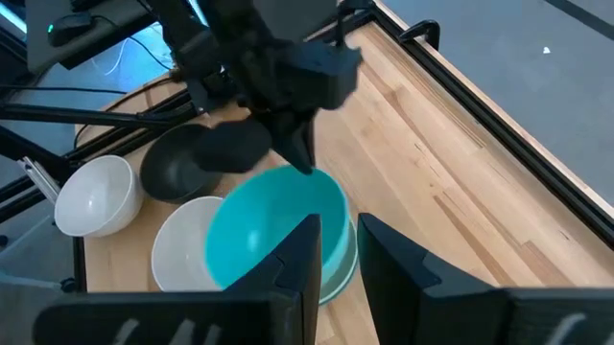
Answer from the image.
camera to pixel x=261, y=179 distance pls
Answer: ~0.380 meters.
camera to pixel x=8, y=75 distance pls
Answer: ~2.365 meters.
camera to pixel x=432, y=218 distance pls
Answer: ~0.469 meters.
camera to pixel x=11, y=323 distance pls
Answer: ~1.524 meters.
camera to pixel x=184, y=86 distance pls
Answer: ~0.721 meters.
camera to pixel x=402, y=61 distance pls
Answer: ~0.615 meters.
